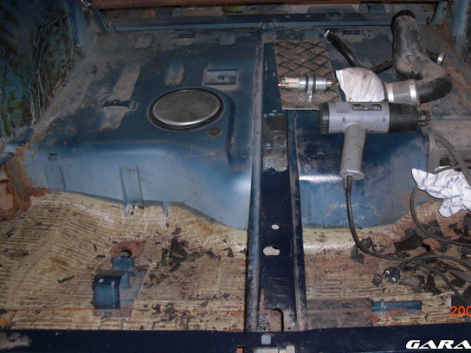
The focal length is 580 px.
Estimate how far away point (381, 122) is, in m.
1.189
